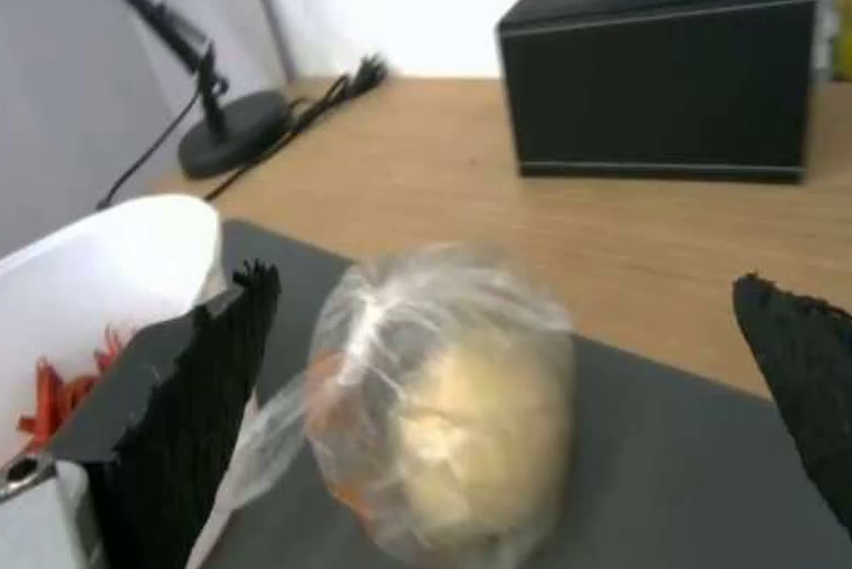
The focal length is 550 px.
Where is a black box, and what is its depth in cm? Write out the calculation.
Position in the image: (664, 89)
Opposite edges: (497, 35), (813, 44)
Apparent size = √((813 - 497)² + (44 - 35)²) = 316 px
Real size ≈ 19.4 cm
Distance from the camera = focal length · real size / apparent size = 550 · 19.4 / 316 = 33.8 cm
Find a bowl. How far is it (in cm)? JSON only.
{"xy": [67, 331], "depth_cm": 37.0}
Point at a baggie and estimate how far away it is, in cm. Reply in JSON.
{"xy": [447, 419], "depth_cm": 21.4}
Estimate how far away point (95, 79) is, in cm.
94.5
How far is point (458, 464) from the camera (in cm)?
21.2
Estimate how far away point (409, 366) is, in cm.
22.1
